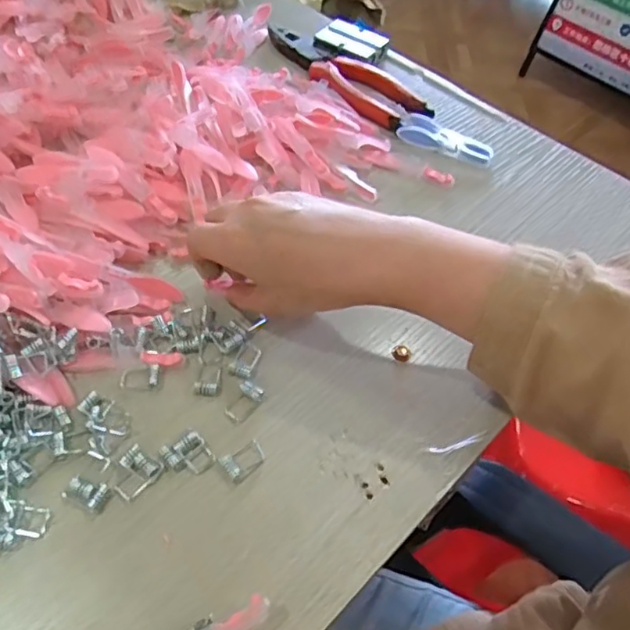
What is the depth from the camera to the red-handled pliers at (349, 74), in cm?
54.3
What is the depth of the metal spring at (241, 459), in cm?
32.3
